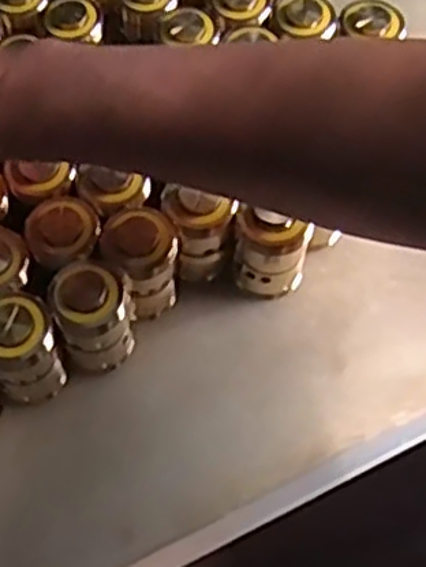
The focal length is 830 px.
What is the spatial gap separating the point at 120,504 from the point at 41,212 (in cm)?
15.3

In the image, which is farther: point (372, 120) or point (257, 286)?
point (257, 286)

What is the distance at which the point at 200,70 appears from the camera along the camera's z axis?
1.092 ft

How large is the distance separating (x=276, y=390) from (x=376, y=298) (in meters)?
0.076

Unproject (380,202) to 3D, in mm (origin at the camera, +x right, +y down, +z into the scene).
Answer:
(67, -33, 343)

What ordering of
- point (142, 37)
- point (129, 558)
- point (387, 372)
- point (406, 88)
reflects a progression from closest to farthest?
point (406, 88)
point (129, 558)
point (387, 372)
point (142, 37)

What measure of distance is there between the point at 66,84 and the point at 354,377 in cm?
22.2

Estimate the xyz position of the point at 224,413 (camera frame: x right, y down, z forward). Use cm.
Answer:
(0.5, 6.9, 45.2)

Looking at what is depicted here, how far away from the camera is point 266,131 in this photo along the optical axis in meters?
0.335

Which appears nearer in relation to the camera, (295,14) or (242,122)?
(242,122)

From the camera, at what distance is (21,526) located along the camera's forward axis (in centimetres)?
41.5

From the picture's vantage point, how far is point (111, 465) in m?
0.430

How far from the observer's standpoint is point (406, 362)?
1.500 ft

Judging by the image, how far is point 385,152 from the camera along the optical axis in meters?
0.328

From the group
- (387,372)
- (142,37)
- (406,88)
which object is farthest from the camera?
(142,37)

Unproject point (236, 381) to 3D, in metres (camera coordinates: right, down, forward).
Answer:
(0.012, 0.053, 0.460)

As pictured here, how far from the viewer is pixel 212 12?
0.491 metres

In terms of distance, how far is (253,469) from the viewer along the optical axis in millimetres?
441

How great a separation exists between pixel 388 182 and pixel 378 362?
148 mm

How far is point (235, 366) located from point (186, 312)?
41 mm

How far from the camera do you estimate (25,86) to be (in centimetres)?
34.5

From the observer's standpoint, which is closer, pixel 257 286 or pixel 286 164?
pixel 286 164
